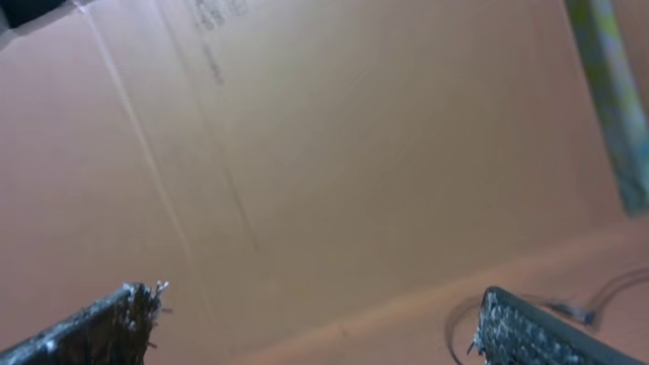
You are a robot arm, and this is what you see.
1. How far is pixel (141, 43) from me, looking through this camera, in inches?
24.7 inches
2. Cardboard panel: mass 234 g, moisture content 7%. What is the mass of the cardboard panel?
234 g
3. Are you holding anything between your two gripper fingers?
No, nothing.
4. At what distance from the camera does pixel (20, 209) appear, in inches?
26.2 inches
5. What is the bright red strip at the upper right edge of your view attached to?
The strip isn't red; it's green, yellow and blue.
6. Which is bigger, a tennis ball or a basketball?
A basketball is bigger than a tennis ball.
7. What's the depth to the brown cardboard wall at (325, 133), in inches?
24.5 inches
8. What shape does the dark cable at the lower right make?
It bends round in a loose curve.
